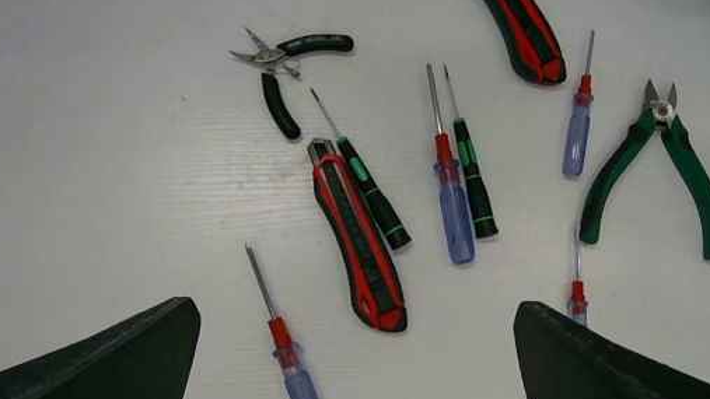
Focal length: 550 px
Question: How far in front of the tool tip does the long screwdriver located at <385, 216> sit along the gripper's pointing direction, ignoring sideways offset? Reply in plain English.
Answer: Measured along the approach axis, the fingertips are short of the long screwdriver located at <385, 216> by 203 mm.

Question: Horizontal alignment with the long screwdriver located at <385, 216> requires moving which way, left or right? Reply in plain English.
Answer: From the hand's current position, the long screwdriver located at <385, 216> is to the right.

Question: In which direction and by how much should the end effector translate sideways to align with the red-and-black utility knife located at <535, 52>? Reply in plain English.
Answer: Centering the tool tip on the red-and-black utility knife located at <535, 52> calls for a sideways translation of 133 mm right.

